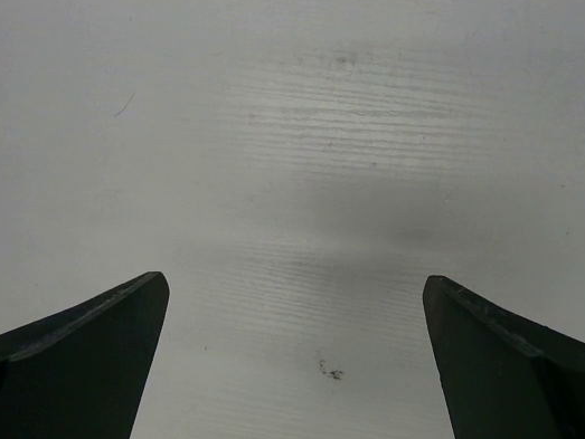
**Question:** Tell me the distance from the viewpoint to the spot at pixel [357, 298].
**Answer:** The camera sees the spot at pixel [357, 298] at a depth of 25.7 cm.

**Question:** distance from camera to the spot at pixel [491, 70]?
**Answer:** From the viewpoint of this photo, the spot at pixel [491, 70] is 23.1 cm away.

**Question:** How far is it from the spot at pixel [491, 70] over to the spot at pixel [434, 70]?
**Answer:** The segment joining the spot at pixel [491, 70] and the spot at pixel [434, 70] has a length of 3.0 cm.

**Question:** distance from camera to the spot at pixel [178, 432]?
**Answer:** The distance between the lens and the spot at pixel [178, 432] is 29.0 cm.

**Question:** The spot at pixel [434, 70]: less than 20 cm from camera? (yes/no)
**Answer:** no

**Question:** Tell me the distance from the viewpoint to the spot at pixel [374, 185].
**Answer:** The estimated depth of the spot at pixel [374, 185] from the camera is 24.9 cm.

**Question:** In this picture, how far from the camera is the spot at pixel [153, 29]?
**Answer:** The scene depth at the spot at pixel [153, 29] is 26.4 cm.

